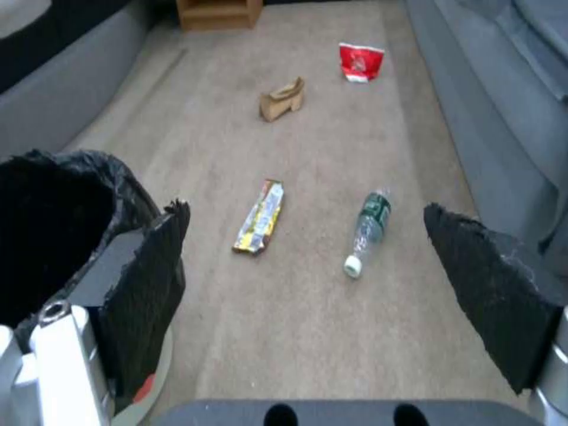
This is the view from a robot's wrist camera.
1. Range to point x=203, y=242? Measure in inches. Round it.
Approximately 27 in.
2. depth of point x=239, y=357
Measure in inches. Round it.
Approximately 20 in.
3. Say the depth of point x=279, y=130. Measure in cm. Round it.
Approximately 92 cm.
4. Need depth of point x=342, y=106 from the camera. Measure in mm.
Approximately 982 mm.
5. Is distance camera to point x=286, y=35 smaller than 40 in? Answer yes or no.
No.
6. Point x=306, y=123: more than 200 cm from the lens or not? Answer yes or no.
No.
